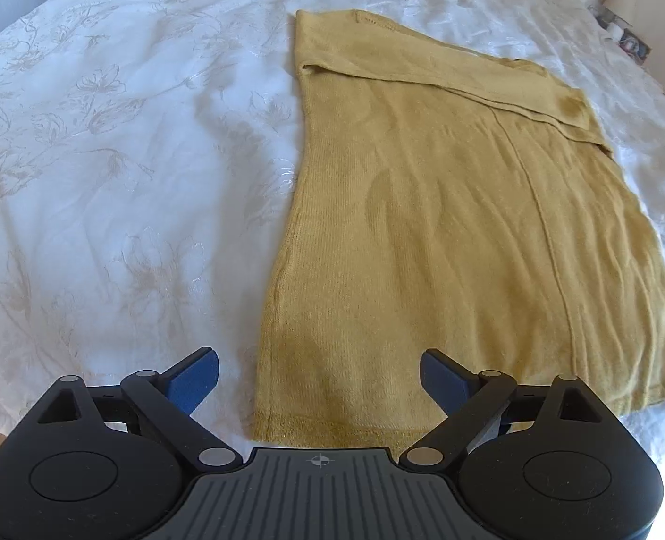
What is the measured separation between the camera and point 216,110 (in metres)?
0.264

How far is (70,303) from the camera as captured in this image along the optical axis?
16.8cm

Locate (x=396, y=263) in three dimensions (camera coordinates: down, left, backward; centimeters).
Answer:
(-0.4, -3.9, -21.5)

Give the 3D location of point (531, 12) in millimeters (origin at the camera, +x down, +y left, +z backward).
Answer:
(-726, -566, -668)

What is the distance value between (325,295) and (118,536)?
6.26 inches

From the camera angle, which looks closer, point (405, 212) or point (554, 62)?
point (405, 212)

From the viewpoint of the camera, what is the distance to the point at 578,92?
401 millimetres

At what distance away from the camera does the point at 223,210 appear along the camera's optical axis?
21.6cm

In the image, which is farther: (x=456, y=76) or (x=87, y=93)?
(x=456, y=76)

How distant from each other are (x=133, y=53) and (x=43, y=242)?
25.8 centimetres

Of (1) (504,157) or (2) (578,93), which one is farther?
(2) (578,93)

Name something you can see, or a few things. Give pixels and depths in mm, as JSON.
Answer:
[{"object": "bed", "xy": [88, 170], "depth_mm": 207}]

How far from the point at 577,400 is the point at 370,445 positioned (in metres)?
0.114

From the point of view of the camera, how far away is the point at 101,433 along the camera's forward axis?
2.31 inches

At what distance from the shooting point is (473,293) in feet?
0.709

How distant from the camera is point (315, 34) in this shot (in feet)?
1.142

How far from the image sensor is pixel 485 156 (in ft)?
0.923

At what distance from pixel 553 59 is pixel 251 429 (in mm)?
731
